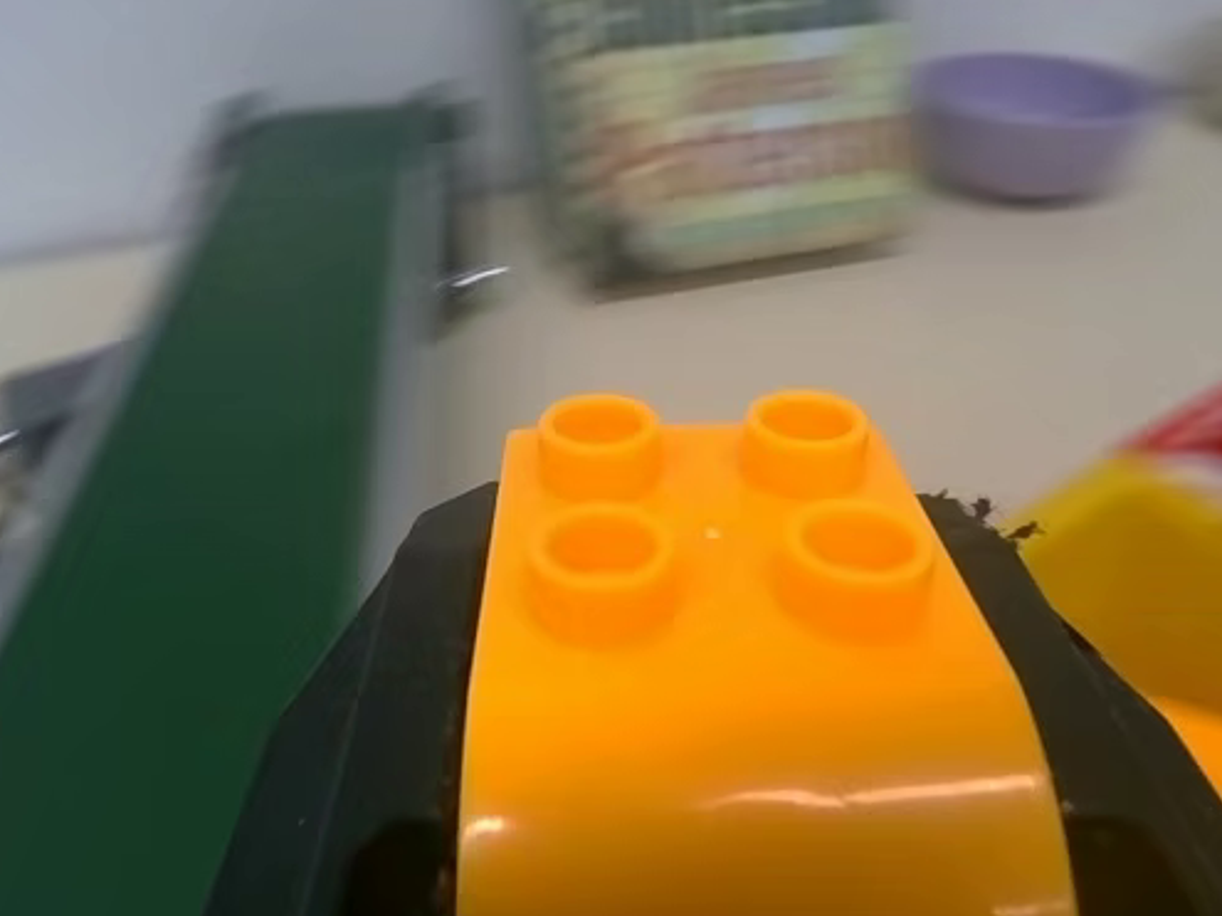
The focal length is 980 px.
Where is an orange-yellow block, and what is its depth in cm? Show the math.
Position in the image: (756, 783)
Edge pixels: (470, 702), (1023, 702)
Size in the image = 1023 - 470 = 553 px
Physical size: about 3.5 cm
Distance from the camera = focal length * physical size / size in the image = 980 * 3.5 / 553 = 6.2 cm
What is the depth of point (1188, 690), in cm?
21.9
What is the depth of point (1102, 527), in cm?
21.7
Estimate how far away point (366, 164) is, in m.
0.429
